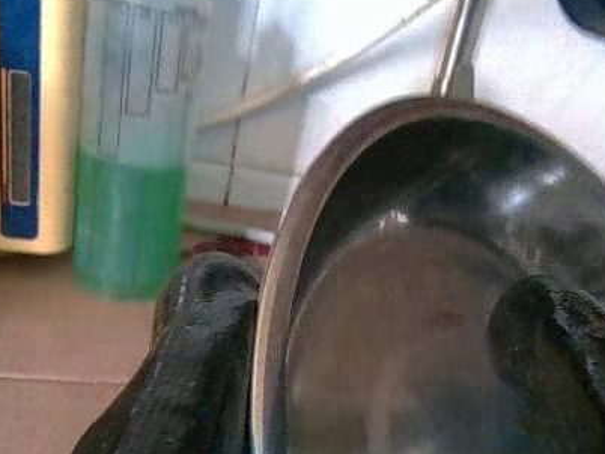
What's the depth of the surface at x=145, y=24 in this frame? [cm] Round it. Say it as you would aloud. Thirty centimetres.
Tell me how far into the scene the surface at x=378, y=400 sits, measured from the camera. [cm] Round it. Say it as you would aloud. Fourteen centimetres.
How far away does the surface at x=595, y=57 sit from the point where this was shot? [cm] Round it. Say it as you would aloud. Fifty-six centimetres.
Which is farther out, the surface at x=190, y=409 or the surface at x=12, y=89? The surface at x=12, y=89.
